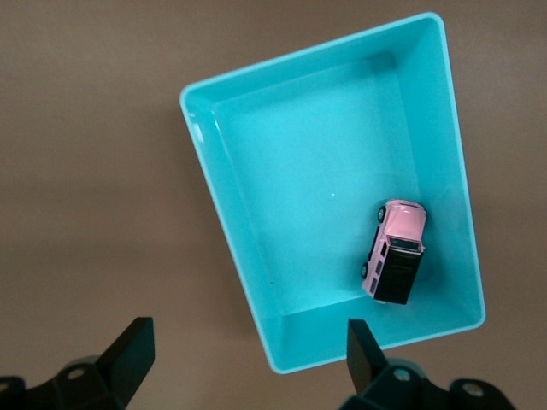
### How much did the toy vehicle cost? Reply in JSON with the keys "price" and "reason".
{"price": null, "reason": "The photo doesn't show what it cost."}

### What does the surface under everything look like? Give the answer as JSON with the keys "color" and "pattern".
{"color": "brown", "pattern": "plain"}

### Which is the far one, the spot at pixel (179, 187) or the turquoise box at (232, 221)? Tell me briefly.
the spot at pixel (179, 187)

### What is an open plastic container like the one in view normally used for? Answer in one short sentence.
It is normally used for holding or storing small items.

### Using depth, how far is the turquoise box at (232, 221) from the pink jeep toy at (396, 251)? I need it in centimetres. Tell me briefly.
roughly 19.1 cm

